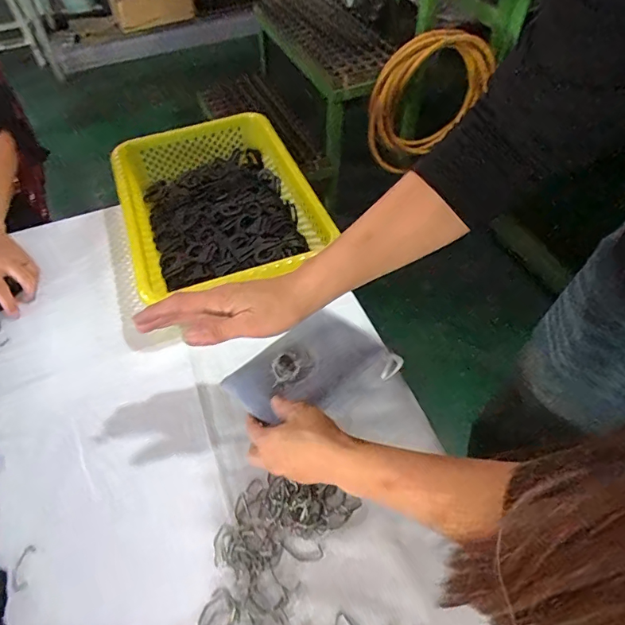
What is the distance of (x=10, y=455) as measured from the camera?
0.48 metres

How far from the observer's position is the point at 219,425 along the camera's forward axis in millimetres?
508

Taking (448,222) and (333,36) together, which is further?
(333,36)

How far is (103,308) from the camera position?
2.009ft

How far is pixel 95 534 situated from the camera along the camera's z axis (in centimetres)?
43.8

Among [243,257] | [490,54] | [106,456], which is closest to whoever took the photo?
[106,456]

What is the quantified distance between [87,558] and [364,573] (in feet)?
0.86

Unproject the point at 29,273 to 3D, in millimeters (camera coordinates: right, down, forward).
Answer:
(-395, -53, 599)

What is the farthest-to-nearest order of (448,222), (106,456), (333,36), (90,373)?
(333,36) → (90,373) → (106,456) → (448,222)

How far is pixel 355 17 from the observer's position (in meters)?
1.81

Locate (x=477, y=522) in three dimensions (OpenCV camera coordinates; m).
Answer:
(0.097, 0.125, 0.282)

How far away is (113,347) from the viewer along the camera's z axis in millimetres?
576

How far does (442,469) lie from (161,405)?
13.21 inches

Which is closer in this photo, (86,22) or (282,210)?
(282,210)

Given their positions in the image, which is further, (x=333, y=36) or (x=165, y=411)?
(x=333, y=36)

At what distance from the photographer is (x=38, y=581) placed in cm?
40.9

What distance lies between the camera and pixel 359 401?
52.8cm

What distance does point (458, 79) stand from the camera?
1322mm

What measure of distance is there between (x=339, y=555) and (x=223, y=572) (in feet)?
0.36

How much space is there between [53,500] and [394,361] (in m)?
0.40

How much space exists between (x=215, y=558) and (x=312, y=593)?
0.312 feet

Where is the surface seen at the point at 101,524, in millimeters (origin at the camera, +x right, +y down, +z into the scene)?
(-213, 212, 444)

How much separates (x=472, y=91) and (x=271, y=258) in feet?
3.18
